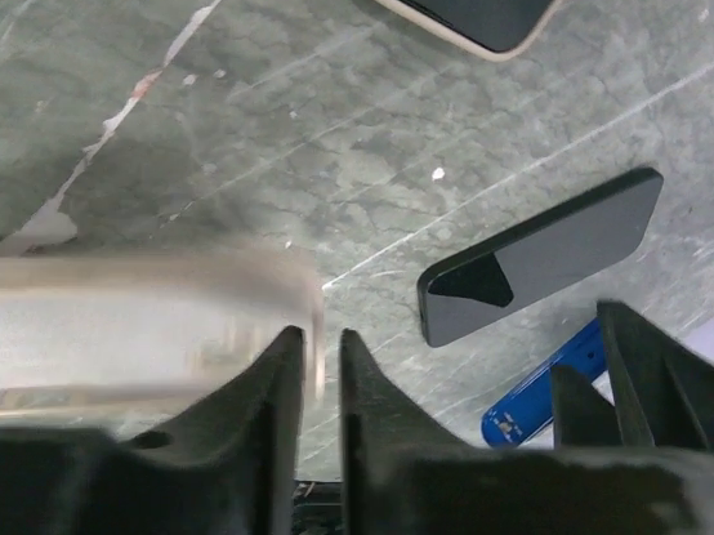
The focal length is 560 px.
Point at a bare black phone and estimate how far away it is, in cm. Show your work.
Location: (585, 233)
Opposite edges: (420, 313), (655, 202)
Span in the image = √((655 − 420)² + (313 − 202)²) = 260 px
Physical span ≈ 15.0 cm
Distance from the camera = focal length × physical span / span in the image = 560 × 15.0 / 260 = 32.3 cm
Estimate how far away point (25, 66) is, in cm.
13.8
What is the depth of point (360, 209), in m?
0.228
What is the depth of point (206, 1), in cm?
14.6
